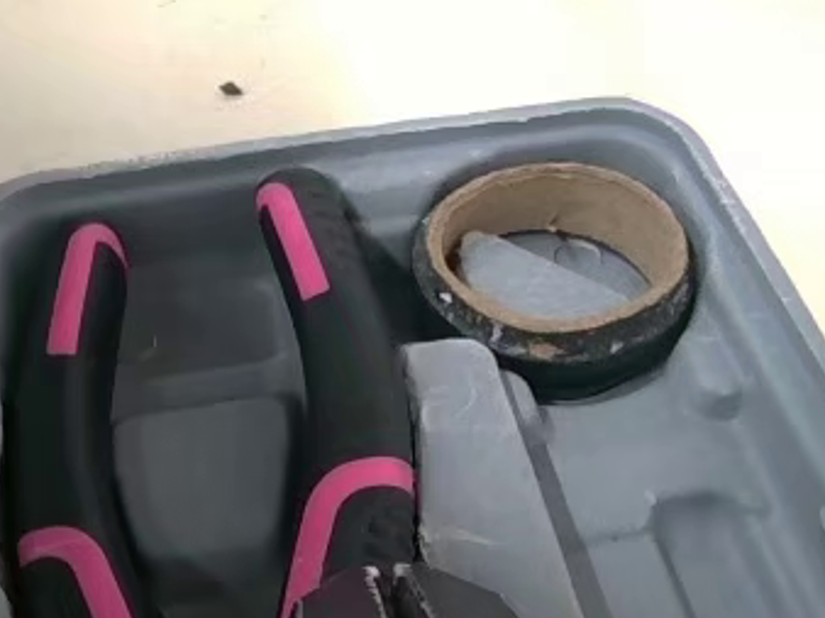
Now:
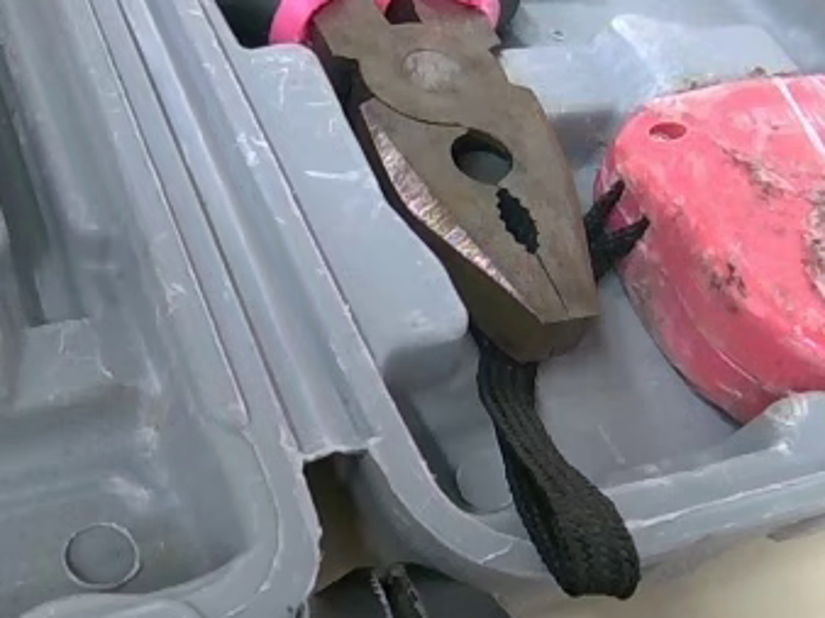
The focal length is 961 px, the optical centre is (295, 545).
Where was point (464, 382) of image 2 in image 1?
out of view
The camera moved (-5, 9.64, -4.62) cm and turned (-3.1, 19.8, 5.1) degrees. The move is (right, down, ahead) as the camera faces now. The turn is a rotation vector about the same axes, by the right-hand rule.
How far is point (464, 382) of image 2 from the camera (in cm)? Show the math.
Same point in image 1: out of view, so can't triangulate
Estimated depth ~ 11.7 cm
